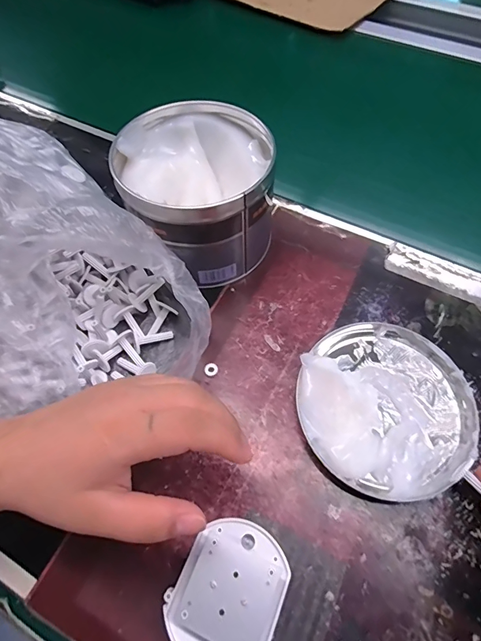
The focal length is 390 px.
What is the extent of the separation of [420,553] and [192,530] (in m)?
0.158

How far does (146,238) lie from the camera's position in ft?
0.900

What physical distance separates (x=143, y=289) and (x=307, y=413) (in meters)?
0.168

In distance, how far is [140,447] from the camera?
0.192 metres

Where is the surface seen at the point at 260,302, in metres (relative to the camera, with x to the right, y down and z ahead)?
(0.018, -0.017, 0.348)

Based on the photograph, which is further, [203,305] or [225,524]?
[203,305]

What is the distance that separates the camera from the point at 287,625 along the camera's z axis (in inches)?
9.65

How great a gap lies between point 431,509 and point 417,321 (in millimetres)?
145

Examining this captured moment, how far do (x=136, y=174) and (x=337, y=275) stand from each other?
0.198 m

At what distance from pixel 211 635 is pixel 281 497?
8.8 cm

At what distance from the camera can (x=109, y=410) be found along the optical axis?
0.660 ft

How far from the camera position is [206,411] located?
0.209m

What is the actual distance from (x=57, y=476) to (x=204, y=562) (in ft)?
0.307

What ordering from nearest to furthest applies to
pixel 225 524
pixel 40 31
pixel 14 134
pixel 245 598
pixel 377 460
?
pixel 245 598, pixel 225 524, pixel 377 460, pixel 14 134, pixel 40 31

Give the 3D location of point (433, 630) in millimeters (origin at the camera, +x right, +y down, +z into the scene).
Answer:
(114, 181, 241)

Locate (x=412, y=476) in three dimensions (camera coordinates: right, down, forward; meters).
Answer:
(0.119, 0.107, 0.276)

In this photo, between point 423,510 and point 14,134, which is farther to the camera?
point 14,134

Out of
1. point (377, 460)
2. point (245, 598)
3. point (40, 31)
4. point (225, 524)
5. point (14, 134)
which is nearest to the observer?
point (245, 598)

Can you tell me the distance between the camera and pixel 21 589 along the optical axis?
25.6cm

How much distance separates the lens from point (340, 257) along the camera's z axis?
14.61 inches

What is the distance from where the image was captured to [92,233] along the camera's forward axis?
0.259 m

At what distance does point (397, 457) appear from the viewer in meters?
0.281
